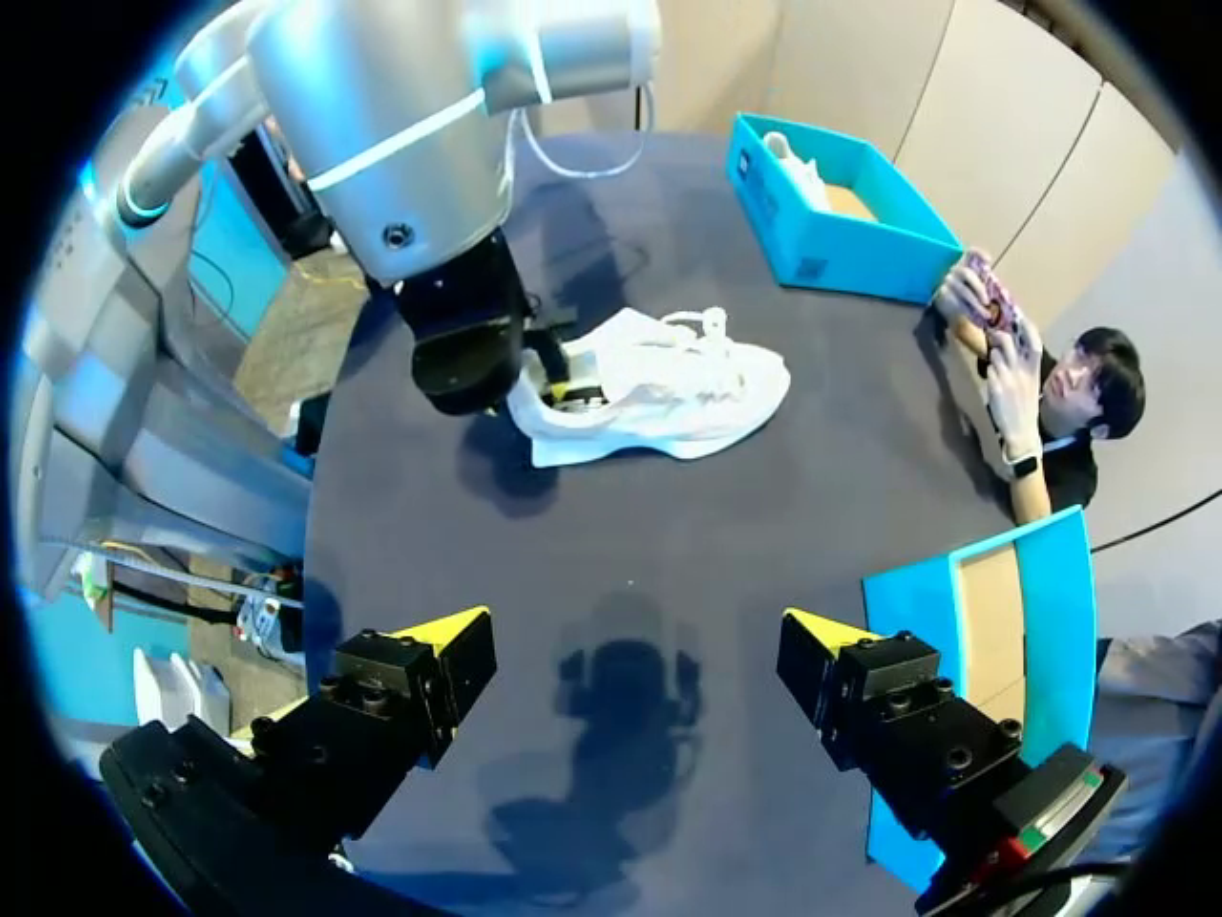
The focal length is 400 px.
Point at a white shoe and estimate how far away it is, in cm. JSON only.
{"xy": [684, 392], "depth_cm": 33.9}
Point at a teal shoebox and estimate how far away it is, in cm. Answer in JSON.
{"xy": [884, 243], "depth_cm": 41.3}
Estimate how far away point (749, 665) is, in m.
0.343
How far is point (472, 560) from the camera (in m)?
0.372
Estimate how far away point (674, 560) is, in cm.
37.9
